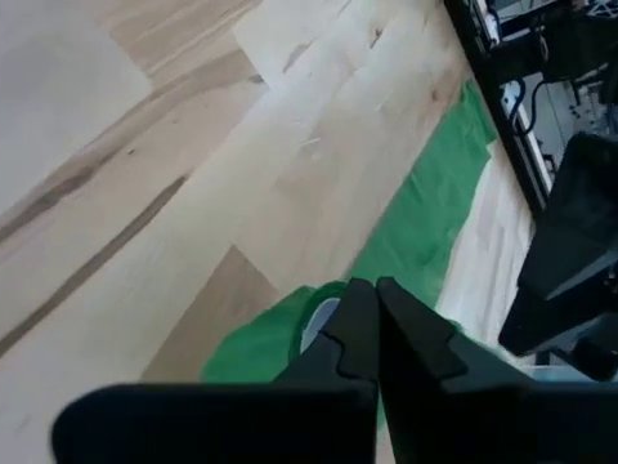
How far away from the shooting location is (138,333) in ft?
0.641

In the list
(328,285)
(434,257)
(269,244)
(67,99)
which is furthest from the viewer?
(434,257)

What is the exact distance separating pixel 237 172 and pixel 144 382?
12.4 centimetres

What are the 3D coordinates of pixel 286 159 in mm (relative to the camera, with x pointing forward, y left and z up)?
(286, 15, 50)

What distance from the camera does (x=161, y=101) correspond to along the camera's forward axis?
22.2 cm

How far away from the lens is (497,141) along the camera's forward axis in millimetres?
644

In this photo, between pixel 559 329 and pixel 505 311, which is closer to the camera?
pixel 559 329

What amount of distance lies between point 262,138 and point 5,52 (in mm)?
137

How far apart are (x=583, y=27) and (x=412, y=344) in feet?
1.983

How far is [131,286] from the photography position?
19.6 centimetres

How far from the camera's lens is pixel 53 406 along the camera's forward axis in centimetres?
16.7

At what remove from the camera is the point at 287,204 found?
281 millimetres

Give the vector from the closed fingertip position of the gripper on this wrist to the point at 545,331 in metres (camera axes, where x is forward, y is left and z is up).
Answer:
(0.063, -0.084, -0.024)

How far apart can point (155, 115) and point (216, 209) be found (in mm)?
58

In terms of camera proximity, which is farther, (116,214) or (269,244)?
(269,244)

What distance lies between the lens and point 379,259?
0.353 metres

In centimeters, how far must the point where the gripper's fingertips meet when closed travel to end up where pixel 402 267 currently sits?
28.0

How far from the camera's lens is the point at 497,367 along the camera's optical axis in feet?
0.200

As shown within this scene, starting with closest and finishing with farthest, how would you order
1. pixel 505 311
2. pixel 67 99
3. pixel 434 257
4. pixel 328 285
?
1. pixel 67 99
2. pixel 328 285
3. pixel 434 257
4. pixel 505 311

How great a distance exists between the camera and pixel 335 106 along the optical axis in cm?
33.8

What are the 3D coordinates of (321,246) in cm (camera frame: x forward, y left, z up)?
(30.0, -0.9, -1.0)

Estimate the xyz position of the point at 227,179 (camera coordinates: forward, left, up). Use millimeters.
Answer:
(246, 47, 30)

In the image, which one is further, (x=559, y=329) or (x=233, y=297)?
(x=233, y=297)

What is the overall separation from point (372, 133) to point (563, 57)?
349 millimetres

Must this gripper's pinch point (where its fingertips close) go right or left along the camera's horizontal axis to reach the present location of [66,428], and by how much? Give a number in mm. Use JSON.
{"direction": "left", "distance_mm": 36}

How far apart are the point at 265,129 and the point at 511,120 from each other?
50.9 cm

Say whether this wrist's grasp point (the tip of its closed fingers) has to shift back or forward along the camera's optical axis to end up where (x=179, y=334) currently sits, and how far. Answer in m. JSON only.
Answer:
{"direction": "forward", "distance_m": 0.102}
